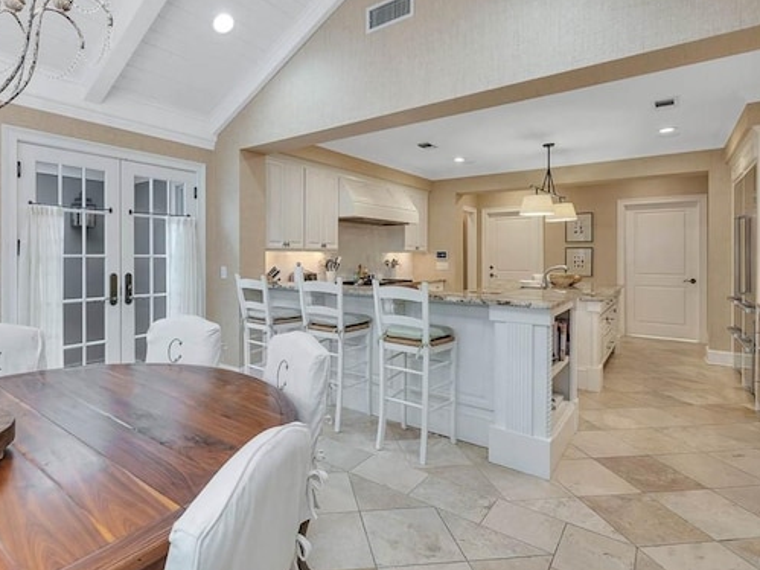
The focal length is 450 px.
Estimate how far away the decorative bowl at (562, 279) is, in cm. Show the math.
Edges: (547, 279), (580, 279)
Real size: about 35.5 cm
Size in pixels = 580 - 547 = 33 px
Depth = focal length * real size / size in pixels = 450 * 35.5 / 33 = 484.1 cm
